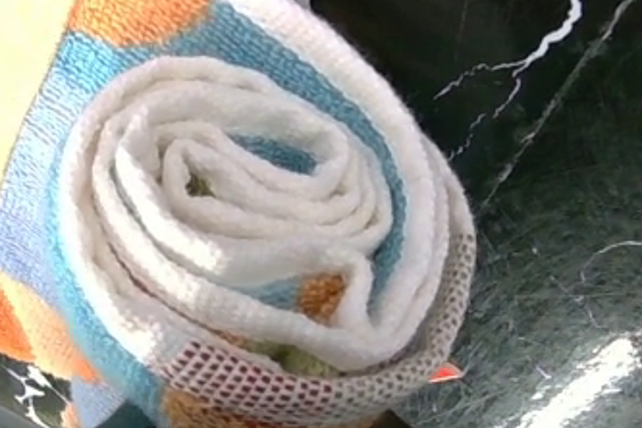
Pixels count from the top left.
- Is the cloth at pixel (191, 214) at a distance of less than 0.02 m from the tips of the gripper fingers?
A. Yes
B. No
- B. No
